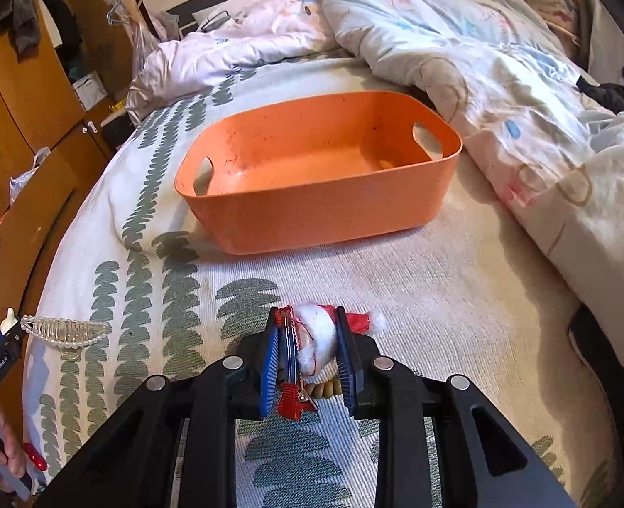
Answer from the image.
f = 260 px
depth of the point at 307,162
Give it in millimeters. About 260 millimeters.
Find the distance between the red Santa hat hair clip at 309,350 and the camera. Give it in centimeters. About 9.9 centimeters.
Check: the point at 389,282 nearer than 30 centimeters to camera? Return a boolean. True
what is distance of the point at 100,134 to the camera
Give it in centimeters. About 101.0 centimeters.
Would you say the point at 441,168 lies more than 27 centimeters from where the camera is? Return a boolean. False
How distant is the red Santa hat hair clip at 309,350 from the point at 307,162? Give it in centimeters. About 21.0 centimeters.
